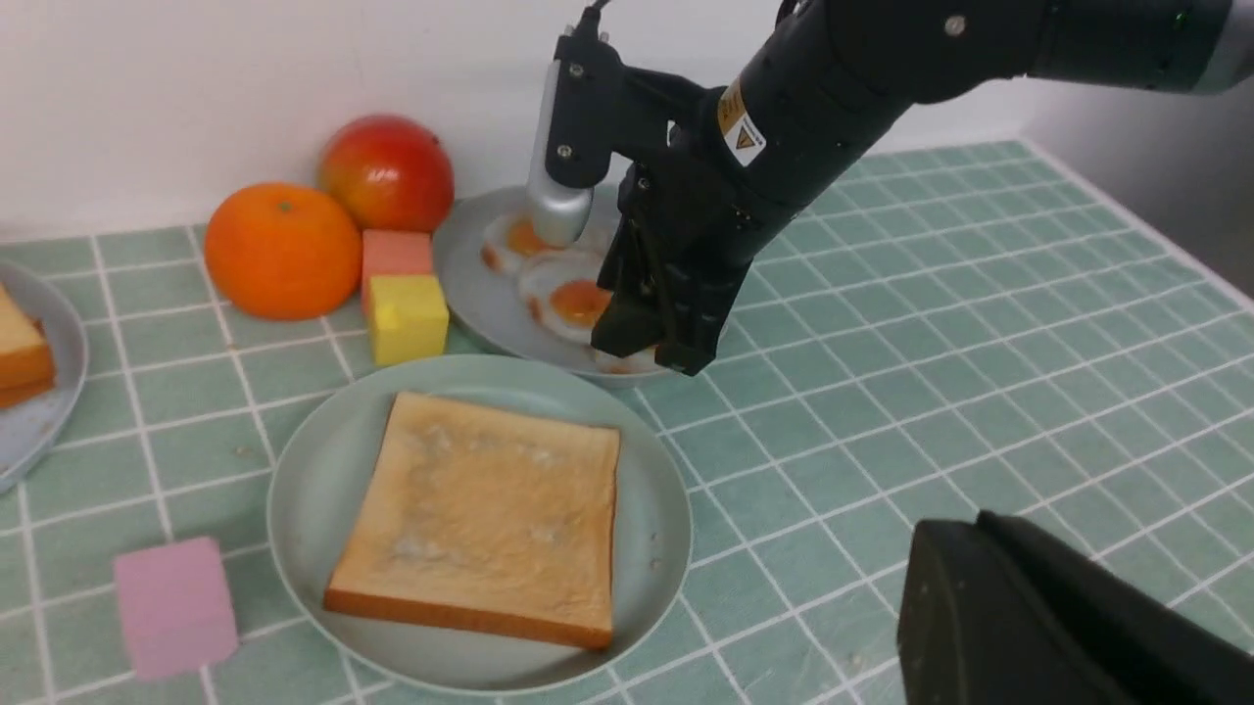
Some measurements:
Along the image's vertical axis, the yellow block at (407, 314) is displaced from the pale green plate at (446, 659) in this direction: up.
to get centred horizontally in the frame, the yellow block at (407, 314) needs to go right.
